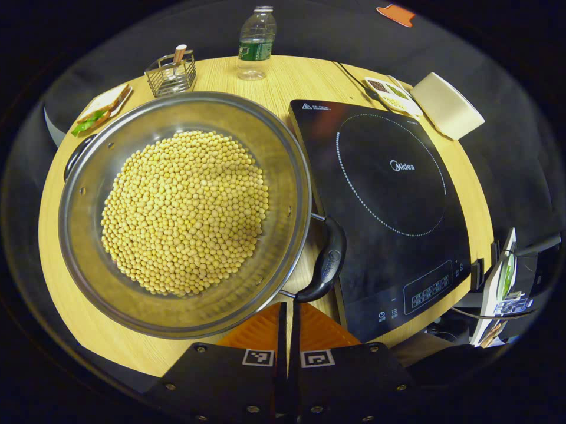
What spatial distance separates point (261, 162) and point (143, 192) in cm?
14.3

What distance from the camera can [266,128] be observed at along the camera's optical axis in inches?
6.77

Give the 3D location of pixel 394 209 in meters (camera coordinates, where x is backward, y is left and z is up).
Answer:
(-0.179, -0.120, 0.003)

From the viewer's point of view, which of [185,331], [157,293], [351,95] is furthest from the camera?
[351,95]

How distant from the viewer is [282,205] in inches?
7.11

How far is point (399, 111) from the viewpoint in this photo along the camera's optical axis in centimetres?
31.7

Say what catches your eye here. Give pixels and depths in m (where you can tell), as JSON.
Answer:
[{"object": "counter", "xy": [78, 294]}, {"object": "wire basket", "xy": [171, 73]}, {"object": "white toaster", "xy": [447, 106]}, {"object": "sandwich", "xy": [98, 109]}, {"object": "divided dish", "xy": [393, 94], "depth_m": 0.330}, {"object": "water bottle", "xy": [255, 43]}]

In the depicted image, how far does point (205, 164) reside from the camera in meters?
0.195

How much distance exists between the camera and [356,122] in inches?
8.25

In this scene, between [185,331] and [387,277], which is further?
[387,277]

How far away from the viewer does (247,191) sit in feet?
0.643

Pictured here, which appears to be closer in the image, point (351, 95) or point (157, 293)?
point (157, 293)

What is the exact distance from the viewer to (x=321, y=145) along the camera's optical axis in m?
0.188

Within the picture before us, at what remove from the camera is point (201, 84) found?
0.261 m

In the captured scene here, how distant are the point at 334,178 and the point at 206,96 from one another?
17.5 cm

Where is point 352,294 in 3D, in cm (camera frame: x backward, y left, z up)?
(-15.0, -6.4, -8.6)

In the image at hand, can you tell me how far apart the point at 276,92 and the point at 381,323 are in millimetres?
411

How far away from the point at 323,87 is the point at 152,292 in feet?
1.548
